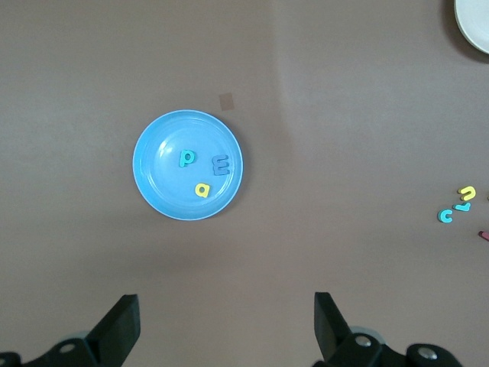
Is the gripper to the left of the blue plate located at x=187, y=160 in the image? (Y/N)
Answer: N
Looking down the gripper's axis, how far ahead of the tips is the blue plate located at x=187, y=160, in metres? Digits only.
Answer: 0.388
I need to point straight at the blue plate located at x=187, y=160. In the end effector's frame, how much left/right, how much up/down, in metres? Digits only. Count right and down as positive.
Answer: (-0.099, -0.077)
